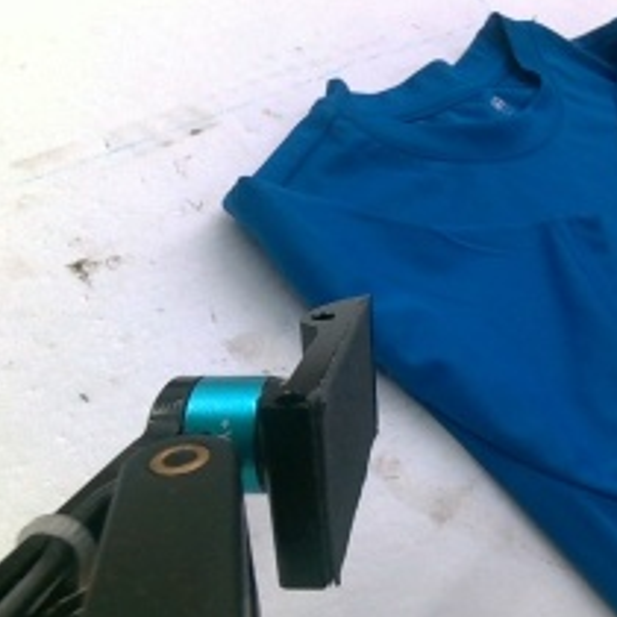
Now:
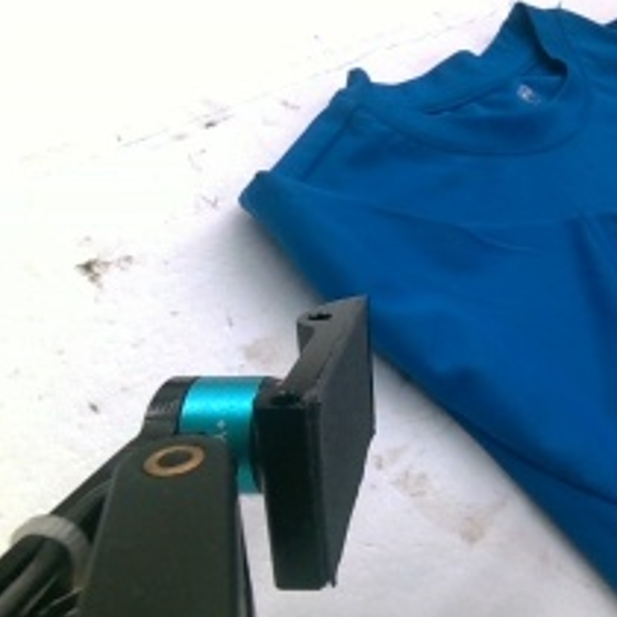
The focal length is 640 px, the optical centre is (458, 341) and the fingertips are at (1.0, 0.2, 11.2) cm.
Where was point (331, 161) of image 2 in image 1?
[311, 167]
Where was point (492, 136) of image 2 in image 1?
[466, 144]
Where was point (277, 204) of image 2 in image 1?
[260, 208]
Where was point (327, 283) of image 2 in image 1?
[308, 283]
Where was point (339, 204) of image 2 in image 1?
[319, 208]
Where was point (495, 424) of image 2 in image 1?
[463, 413]
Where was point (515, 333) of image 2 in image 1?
[486, 329]
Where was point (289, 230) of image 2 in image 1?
[271, 233]
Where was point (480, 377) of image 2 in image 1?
[451, 370]
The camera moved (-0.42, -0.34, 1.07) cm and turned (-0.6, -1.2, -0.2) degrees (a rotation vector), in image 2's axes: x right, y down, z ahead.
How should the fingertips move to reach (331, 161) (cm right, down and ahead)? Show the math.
Match in image 1: (311, 167)
Lens distortion: small
Corrected for the turn = (311, 167) rotated by (0.6, 1.2, 0.2) degrees = (325, 160)
Disparity in x = 325 - 331 = -6 px, too small to triangulate
Depth: about 21.5 cm
Right of the camera = (x - centre x) * depth / focal length = (331 - 458) * 21.5 / 640 = -4.3 cm
Down from the camera = (y - centre y) * depth / focal length = (161 - 341) * 21.5 / 640 = -6.0 cm
Offset = (right, down, depth) - fingertips = (-4.3, -6.0, 21.5) - (1.0, 0.2, 11.2) = (-5.3, -6.2, 10.3) cm
Is that point where the fingertips would close? no
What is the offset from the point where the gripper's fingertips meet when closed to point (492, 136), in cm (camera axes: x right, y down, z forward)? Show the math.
Match in image 1: (466, 144)
Lens distortion: small
Corrected for the turn = (466, 144) rotated by (0.6, 1.2, 0.2) degrees = (480, 137)
Disparity in x = 480 - 492 = -12 px
Pixels from centre = 480 - 458 = 22 px
Depth = (focal length * move right - pixels from centre * move ahead) / disparity = (640 * (-0.42) - 22 * 1.07) / (-12) = (-268.8 - 23.54) / (-12) = -292.34 / (-12) = 24.4 cm
Right of the camera = (x - centre x) * depth / focal length = (492 - 458) * 24.4 / 640 = 1.3 cm
Down from the camera = (y - centre y) * depth / focal length = (136 - 341) * 24.4 / 640 = -7.8 cm
Offset = (right, down, depth) - fingertips = (1.3, -7.8, 24.4) - (1.0, 0.2, 11.2) = (0.3, -8.0, 13.2) cm
Is that point where the fingertips would close? no
